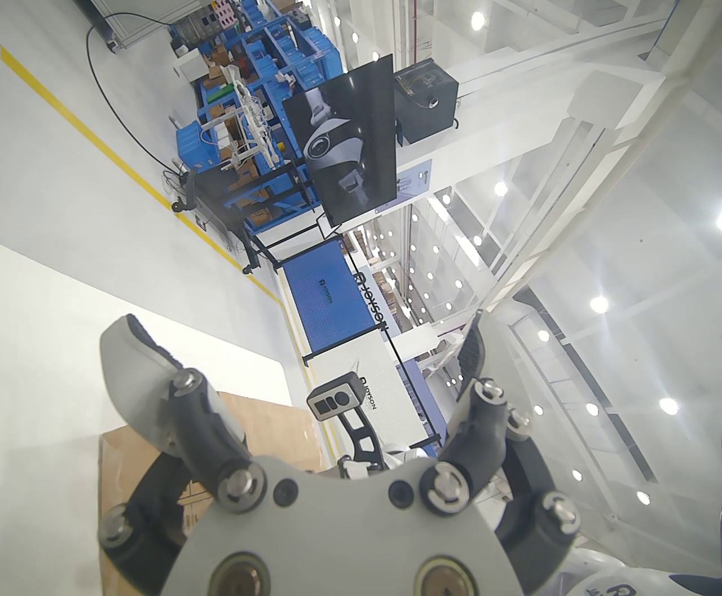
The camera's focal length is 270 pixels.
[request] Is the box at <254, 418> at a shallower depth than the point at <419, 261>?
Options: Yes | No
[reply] Yes
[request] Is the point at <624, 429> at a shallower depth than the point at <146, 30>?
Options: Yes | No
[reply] No
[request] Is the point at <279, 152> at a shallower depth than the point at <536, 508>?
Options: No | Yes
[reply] No
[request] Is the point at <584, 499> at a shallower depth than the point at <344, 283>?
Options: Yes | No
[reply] No
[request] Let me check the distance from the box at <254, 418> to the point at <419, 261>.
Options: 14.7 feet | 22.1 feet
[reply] 22.1 feet
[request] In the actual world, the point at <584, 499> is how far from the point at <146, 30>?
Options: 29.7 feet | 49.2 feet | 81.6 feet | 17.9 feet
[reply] 29.7 feet
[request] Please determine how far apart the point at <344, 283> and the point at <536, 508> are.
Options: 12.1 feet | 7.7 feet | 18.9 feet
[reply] 12.1 feet
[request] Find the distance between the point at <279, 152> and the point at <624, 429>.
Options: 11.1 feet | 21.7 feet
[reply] 21.7 feet
